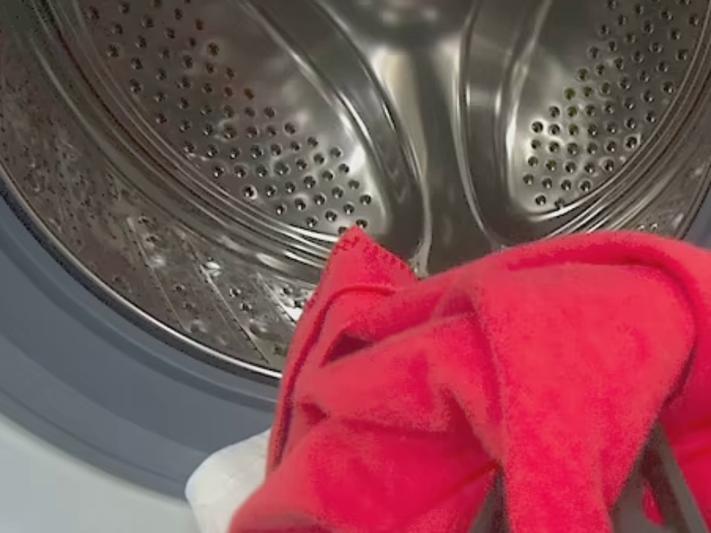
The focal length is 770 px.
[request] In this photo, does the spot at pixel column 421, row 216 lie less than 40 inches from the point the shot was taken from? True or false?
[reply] true
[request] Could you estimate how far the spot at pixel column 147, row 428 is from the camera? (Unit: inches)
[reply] 13.1
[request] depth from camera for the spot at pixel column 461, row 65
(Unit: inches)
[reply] 24.2
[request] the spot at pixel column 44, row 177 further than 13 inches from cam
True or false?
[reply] true
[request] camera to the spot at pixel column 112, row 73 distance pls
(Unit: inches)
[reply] 26.4
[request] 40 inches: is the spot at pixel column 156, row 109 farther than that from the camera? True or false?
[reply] false
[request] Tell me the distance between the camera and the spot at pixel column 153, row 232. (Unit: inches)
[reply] 25.9
